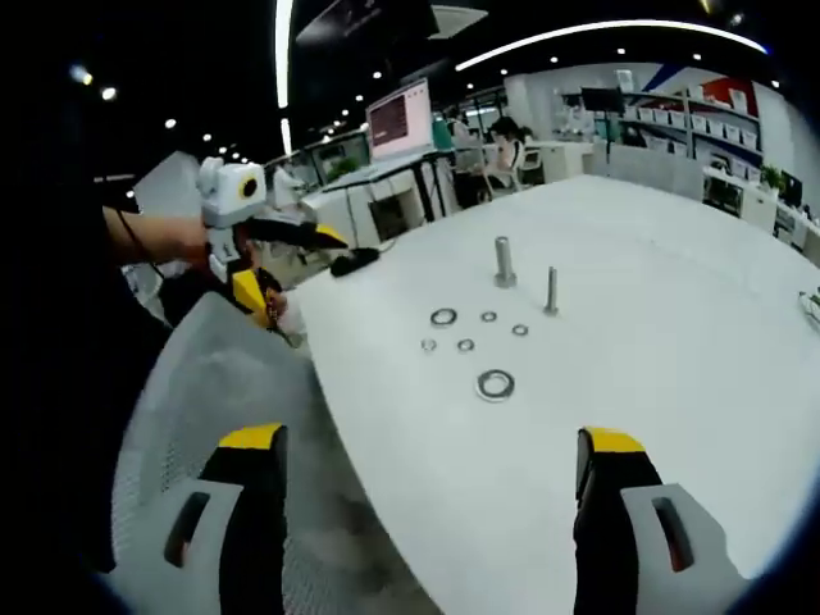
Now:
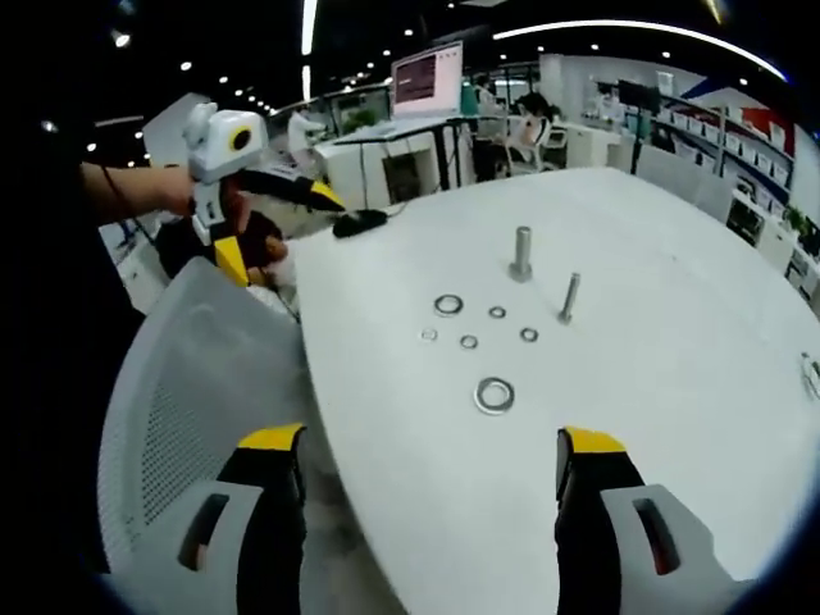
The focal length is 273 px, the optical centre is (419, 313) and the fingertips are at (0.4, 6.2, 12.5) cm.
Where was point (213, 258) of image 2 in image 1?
[229, 291]
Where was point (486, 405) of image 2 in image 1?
[488, 394]
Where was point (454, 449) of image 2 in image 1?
[462, 438]
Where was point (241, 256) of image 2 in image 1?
[258, 288]
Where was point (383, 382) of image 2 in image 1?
[391, 392]
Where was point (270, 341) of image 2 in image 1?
[285, 373]
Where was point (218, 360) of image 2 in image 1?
[237, 395]
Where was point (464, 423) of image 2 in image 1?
[467, 415]
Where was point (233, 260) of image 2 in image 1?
[251, 290]
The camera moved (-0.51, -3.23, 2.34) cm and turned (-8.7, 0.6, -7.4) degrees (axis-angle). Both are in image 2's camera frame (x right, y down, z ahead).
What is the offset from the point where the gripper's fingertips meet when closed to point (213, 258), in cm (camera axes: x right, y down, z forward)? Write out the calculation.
Same point in image 1: (229, 291)
Lens distortion: noticeable, but triangulation still works here
Without the rotation = (229, 291) rotated by (8.7, -0.6, 7.4) degrees = (226, 222)
Shift in y = 222 - 258 = -36 px
Pixels from centre = 222 - 313 = -91 px
Depth = (focal length · move down - pixels from centre · move ahead) / shift = (273 · (-3.23) - (-91) · 2.34) / (-36) = (-881.79 - (-212.94)) / (-36) = -668.85 / (-36) = 18.6 cm
Right of the camera ≈ -18.1 cm
Down from the camera ≈ -4.9 cm
From the fingertips = (right, down, depth) - fingertips = (-18.1, -4.9, 18.6) - (0.4, 6.2, 12.5) = (-18.5, -11.1, 6.1) cm
Is that point where the fingertips would close? no
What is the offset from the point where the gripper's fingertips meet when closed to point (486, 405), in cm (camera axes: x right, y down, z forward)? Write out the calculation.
Same point in image 1: (488, 394)
Lens distortion: small
Without the rotation = (488, 394) rotated by (8.7, -0.6, 7.4) degrees = (475, 358)
Shift in y = 358 - 405 = -47 px
Pixels from centre = 358 - 313 = 45 px
Depth = (focal length · move down - pixels from centre · move ahead) / shift = (273 · (-3.23) - 45 · 2.34) / (-47) = (-881.79 - 105.3) / (-47) = -987.09 / (-47) = 21.0 cm
Right of the camera ≈ 5.5 cm
Down from the camera ≈ 7.5 cm
From the fingertips = (right, down, depth) - fingertips = (5.5, 7.5, 21.0) - (0.4, 6.2, 12.5) = (5.1, 1.3, 8.5) cm
Is that point where the fingertips would close? no
